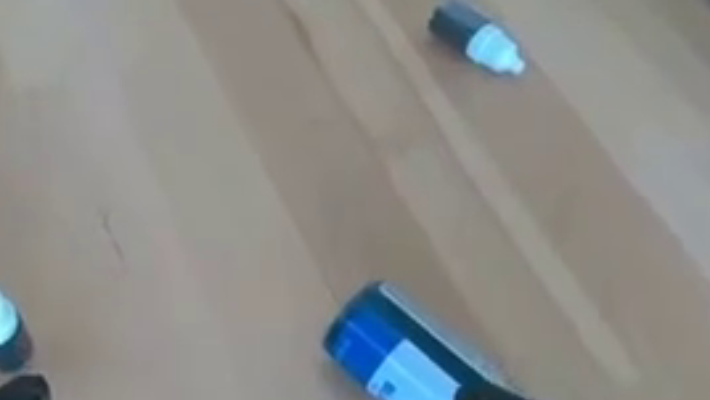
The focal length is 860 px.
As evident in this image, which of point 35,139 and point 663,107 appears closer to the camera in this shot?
point 35,139

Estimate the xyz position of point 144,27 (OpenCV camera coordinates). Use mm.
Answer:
(-106, -86, 431)

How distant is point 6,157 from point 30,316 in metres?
0.09

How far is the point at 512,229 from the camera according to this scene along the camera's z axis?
38.1cm

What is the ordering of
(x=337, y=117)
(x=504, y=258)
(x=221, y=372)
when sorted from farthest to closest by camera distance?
(x=337, y=117), (x=504, y=258), (x=221, y=372)

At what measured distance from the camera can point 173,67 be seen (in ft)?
1.37

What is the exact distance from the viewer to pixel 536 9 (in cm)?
45.9

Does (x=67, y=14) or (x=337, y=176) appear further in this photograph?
(x=67, y=14)

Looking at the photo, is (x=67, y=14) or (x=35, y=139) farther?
(x=67, y=14)

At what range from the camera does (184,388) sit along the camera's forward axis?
321 millimetres

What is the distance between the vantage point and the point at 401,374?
30.4cm

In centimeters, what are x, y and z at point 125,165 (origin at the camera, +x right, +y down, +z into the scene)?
(-10.3, -1.6, 38.0)

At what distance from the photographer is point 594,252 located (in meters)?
0.38

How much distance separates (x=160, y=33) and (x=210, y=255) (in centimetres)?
13.4

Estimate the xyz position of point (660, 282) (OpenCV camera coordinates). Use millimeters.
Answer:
(118, 34, 373)

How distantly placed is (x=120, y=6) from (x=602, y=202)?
9.72 inches

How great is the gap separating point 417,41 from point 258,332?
17.6 centimetres

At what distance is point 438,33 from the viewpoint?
0.43 meters

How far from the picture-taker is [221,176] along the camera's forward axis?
15.01 inches

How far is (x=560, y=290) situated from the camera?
366mm

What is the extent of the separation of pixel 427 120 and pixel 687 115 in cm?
11.4

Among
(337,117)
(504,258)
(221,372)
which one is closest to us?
(221,372)

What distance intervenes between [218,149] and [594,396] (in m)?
0.18
